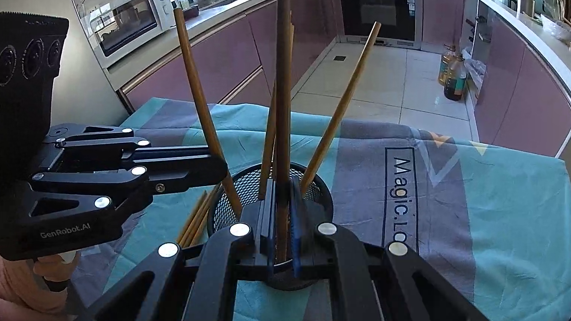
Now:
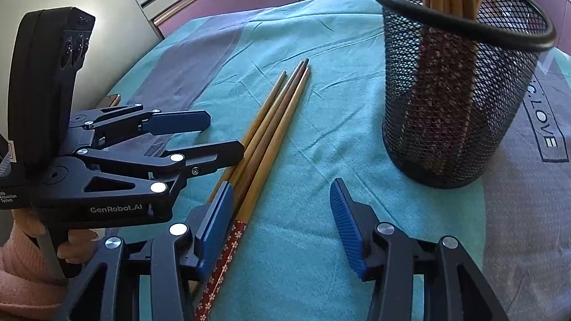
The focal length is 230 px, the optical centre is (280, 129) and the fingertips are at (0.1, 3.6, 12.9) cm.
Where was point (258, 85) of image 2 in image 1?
[188, 198]
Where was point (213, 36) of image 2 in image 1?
[164, 134]
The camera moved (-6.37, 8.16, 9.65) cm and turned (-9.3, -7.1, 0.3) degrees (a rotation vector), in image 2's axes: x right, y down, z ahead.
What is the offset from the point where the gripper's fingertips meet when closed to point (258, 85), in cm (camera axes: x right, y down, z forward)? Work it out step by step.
In image 1: (188, 198)
Lens distortion: too large to triangulate
Estimated depth ≈ 19.7 cm
Right of the camera = (x - centre x) · depth / focal length = (258 - 280) · 19.7 / 230 = -1.9 cm
Down from the camera = (y - centre y) · depth / focal length = (85 - 129) · 19.7 / 230 = -3.8 cm
Offset = (right, down, depth) - fingertips = (-1.9, -3.8, 19.7) - (0.1, 3.6, 12.9) = (-2.0, -7.4, 6.8) cm
Between the fingers? no
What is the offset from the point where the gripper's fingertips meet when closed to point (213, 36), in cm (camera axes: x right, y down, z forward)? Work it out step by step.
In image 1: (164, 134)
Lens distortion: too large to triangulate
Estimated depth ≈ 30.0 cm
Right of the camera ≈ -9.6 cm
Down from the camera ≈ -13.4 cm
Offset = (right, down, depth) - fingertips = (-9.6, -13.4, 30.0) - (0.1, 3.6, 12.9) = (-9.7, -17.0, 17.1) cm
Between the fingers? no
